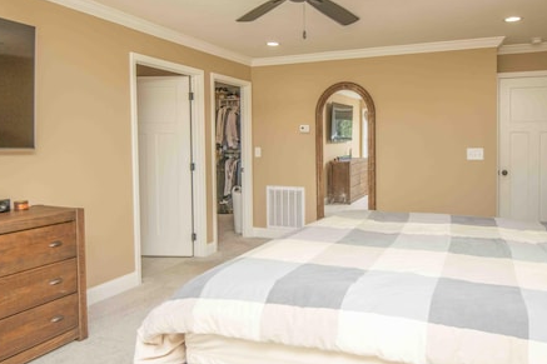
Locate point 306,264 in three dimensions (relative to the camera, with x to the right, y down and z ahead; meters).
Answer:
(0.14, 0.35, 1.78)

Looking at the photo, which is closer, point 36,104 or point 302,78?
point 36,104

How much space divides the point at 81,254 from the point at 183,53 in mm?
2445

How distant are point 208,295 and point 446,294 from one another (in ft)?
2.77

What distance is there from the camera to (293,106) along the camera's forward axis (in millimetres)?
5413

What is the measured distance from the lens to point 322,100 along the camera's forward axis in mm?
5216

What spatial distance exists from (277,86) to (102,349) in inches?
151

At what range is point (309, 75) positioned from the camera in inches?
209

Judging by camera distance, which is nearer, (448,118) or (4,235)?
(4,235)

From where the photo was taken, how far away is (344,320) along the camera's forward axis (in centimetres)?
135

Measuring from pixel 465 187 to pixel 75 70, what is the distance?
4.03 metres

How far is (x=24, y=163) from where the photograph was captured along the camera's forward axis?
2.89 m

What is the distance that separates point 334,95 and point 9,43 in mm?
3550

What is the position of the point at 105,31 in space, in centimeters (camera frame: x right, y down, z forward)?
(-138, -124, 349)

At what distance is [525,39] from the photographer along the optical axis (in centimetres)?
442

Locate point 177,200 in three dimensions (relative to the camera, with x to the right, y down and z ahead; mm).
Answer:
(-1086, 212, 4753)

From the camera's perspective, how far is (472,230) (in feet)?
8.25

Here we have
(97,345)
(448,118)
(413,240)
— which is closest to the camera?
(413,240)

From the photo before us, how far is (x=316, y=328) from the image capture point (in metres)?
1.38

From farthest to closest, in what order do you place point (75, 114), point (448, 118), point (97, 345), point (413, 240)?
point (448, 118) → point (75, 114) → point (97, 345) → point (413, 240)

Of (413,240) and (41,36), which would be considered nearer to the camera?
(413,240)

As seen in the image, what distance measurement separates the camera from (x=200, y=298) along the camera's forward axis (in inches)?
61.6

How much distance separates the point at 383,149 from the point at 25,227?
12.4 ft
